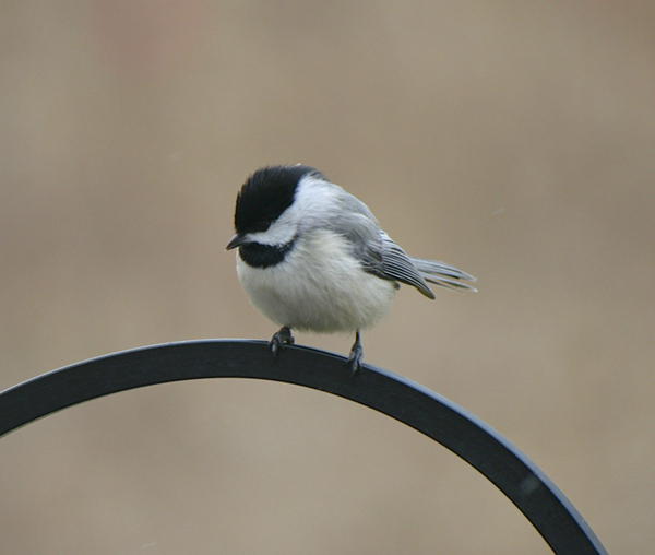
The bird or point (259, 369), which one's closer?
point (259, 369)
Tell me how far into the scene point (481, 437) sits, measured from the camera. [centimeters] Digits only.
30.9
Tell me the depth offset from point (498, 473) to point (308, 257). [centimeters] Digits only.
8.4
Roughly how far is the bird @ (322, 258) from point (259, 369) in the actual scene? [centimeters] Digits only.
7.3
